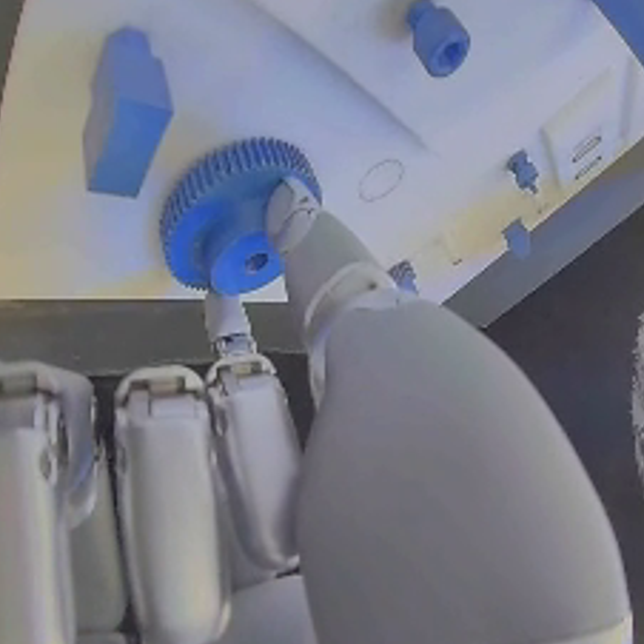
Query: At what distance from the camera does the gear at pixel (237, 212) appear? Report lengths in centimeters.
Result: About 12.9 centimeters from the camera.
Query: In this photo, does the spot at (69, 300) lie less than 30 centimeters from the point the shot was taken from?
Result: yes
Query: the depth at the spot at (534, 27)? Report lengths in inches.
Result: The depth is 4.1 inches.
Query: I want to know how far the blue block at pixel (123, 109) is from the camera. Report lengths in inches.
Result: It's roughly 2.5 inches from the lens.
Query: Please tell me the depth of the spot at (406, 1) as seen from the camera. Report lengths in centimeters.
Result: Its depth is about 8.5 centimeters.
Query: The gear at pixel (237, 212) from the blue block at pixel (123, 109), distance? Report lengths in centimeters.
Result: That's roughly 6.5 centimeters.
